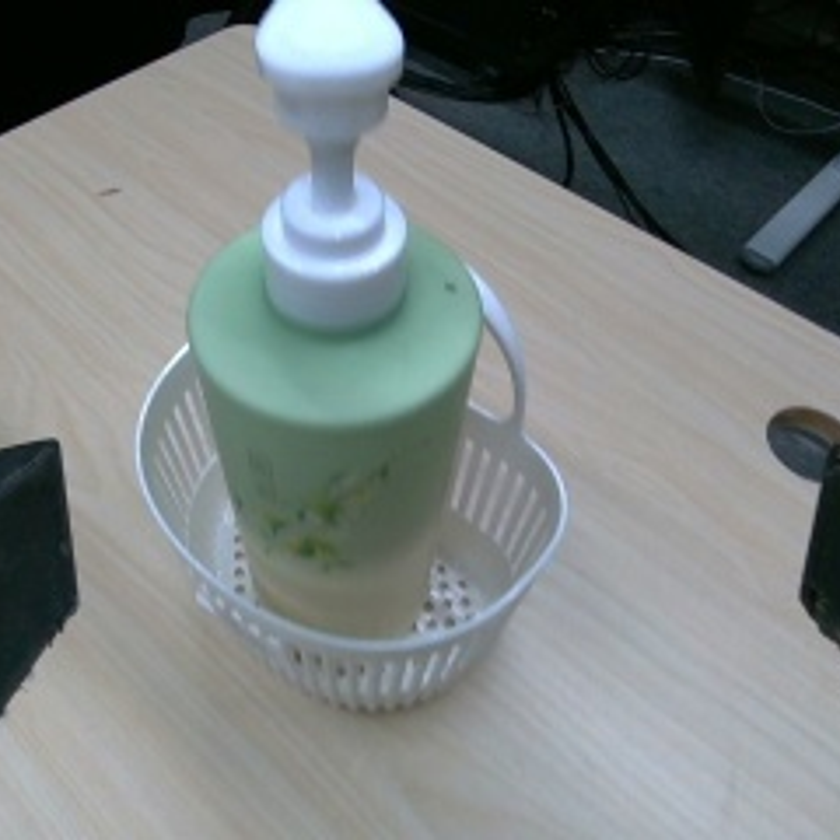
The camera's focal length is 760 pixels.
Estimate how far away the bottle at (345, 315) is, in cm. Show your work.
Real size ≈ 7.5 cm
Edge pixels: (197, 285), (479, 343)
Size in pixels = sqrt((479 - 197)^2 + (343 - 285)^2) = 288 px
Depth = focal length * real size / size in pixels = 760 * 7.5 / 288 = 19.8 cm
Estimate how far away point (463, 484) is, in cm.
32.2
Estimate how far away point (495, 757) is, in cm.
30.9
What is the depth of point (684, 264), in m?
0.486
